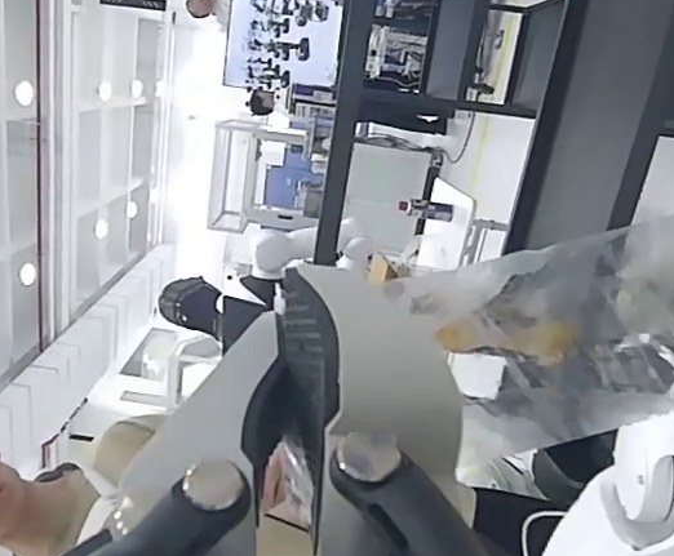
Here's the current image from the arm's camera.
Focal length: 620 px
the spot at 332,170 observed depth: 701mm
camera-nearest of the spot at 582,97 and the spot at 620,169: The spot at 620,169
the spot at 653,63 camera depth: 678mm
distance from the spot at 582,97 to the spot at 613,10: 119mm
